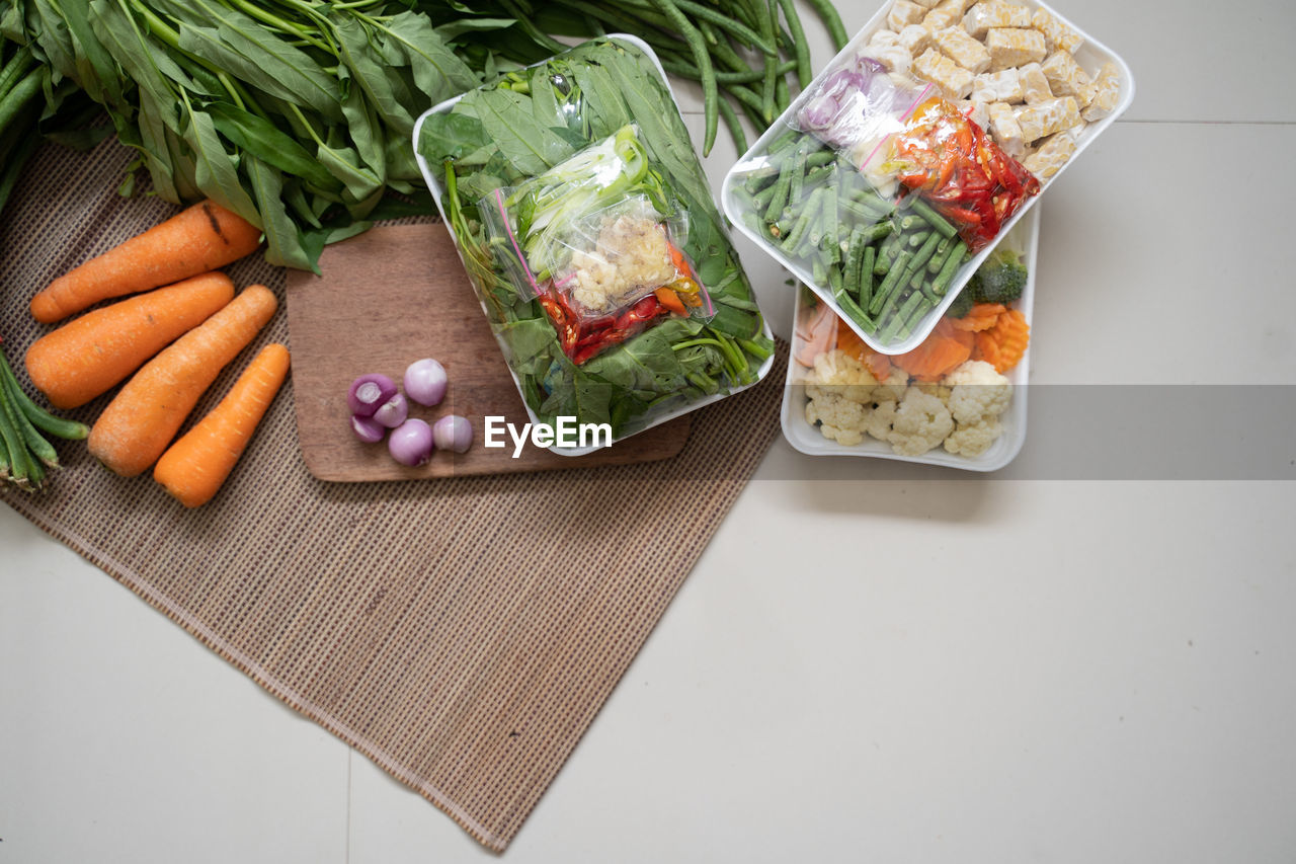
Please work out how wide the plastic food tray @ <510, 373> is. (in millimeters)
155 millimetres
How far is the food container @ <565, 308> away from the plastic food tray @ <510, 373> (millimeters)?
116 millimetres
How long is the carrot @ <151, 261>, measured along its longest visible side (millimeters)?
153 millimetres
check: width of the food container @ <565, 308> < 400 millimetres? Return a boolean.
true
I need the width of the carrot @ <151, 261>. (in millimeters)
35 millimetres
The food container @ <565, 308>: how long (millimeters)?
221 millimetres
